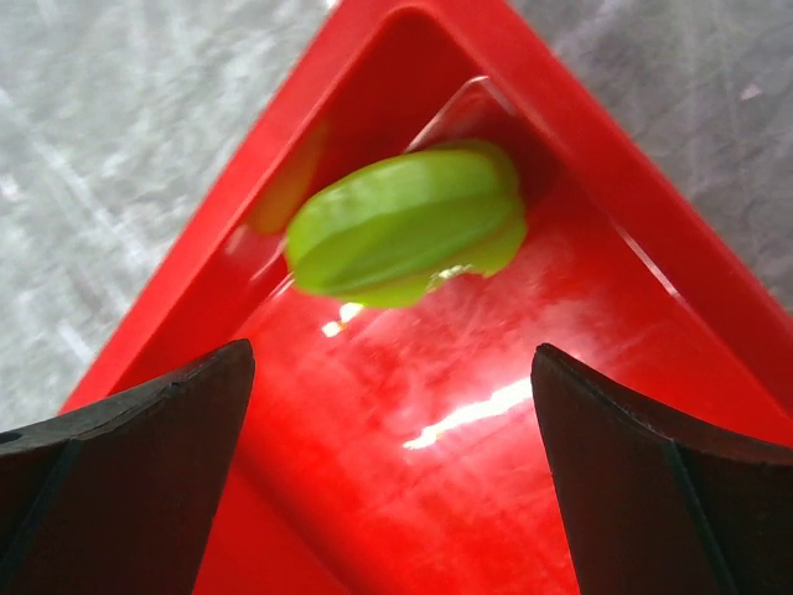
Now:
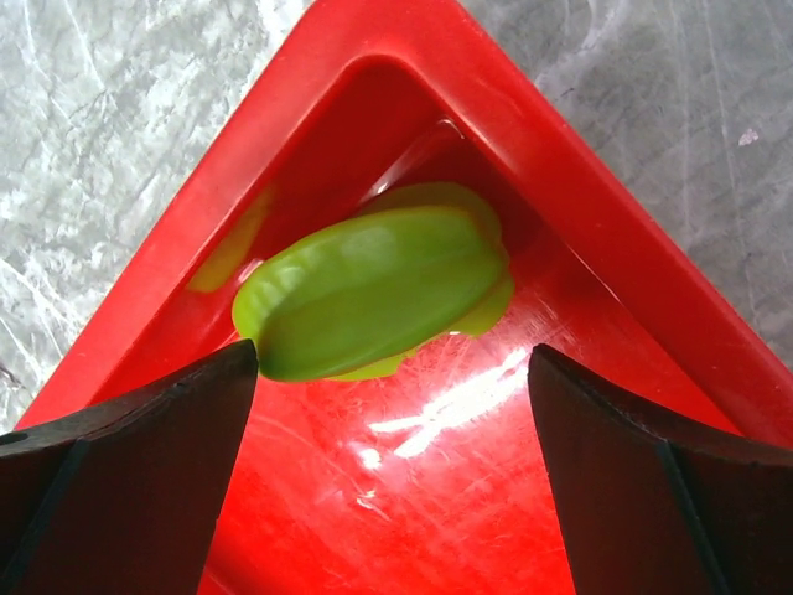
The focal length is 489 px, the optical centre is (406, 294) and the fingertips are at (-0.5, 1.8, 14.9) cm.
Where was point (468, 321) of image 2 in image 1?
[484, 254]
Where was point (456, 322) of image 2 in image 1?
[472, 251]
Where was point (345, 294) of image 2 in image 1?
[382, 218]
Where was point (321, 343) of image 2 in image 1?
[357, 262]
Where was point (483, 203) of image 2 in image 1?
[505, 156]
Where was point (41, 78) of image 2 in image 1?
[146, 55]
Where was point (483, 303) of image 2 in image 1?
[499, 238]
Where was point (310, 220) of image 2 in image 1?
[357, 158]
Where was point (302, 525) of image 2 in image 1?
[341, 454]
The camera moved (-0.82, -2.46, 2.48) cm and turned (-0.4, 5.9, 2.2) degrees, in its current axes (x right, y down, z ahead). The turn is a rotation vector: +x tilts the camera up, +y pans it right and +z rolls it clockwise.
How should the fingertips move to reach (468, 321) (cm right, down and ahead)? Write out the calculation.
In image 1: (484, 254)
Lens distortion: small
With the camera's turn undone = (484, 254) rotated by (0.4, -5.9, -2.2) degrees = (431, 249)
Parallax in y = 249 − 321 = -72 px
Pixels from centre = 249 − 294 = -45 px
Depth = (focal length × move down − pixels from centre × move ahead) / parallax = (489 × (-2.46) − (-45) × 2.48) / (-72) = (-1202.94 − (-111.6)) / (-72) = -1091.34 / (-72) = 15.2 cm
Right of the camera = (x − centre x) × depth / focal length = (468 − 406) × 15.2 / 489 = 1.9 cm
Down from the camera = (y − centre y) × depth / focal length = (321 − 294) × 15.2 / 489 = 0.8 cm
From the fingertips = (right, down, depth) − fingertips = (1.9, 0.8, 15.2) − (-0.5, 1.8, 14.9) = (2.4, -1.0, 0.3) cm
Between the fingers? maybe
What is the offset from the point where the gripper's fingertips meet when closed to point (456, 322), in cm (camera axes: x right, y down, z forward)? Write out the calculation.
In image 1: (472, 251)
Lens distortion: small
With the camera's turn undone = (472, 251) rotated by (0.4, -5.9, -2.2) degrees = (420, 246)
Parallax in y = 246 − 322 = -76 px
Pixels from centre = 246 − 294 = -48 px
Depth = (focal length × move down − pixels from centre × move ahead) / parallax = (489 × (-2.46) − (-48) × 2.48) / (-76) = (-1202.94 − (-119.04)) / (-76) = -1083.9 / (-76) = 14.3 cm
Right of the camera = (x − centre x) × depth / focal length = (456 − 406) × 14.3 / 489 = 1.5 cm
Down from the camera = (y − centre y) × depth / focal length = (322 − 294) × 14.3 / 489 = 0.8 cm
From the fingertips = (right, down, depth) − fingertips = (1.5, 0.8, 14.3) − (-0.5, 1.8, 14.9) = (2.0, -1.0, -0.6) cm
Between the fingers? maybe
